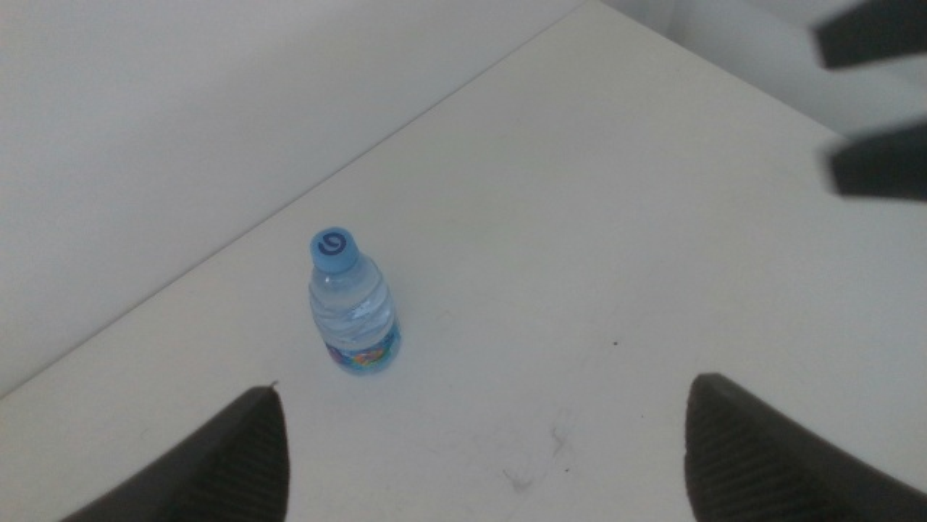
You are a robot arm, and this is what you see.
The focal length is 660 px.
Question: Along the tool's pointing axis, how far past the tip is the bottle (cm)?
Answer: 33.7 cm

Question: Relative to where the hand is now, is the bottle left or right?
Answer: Left

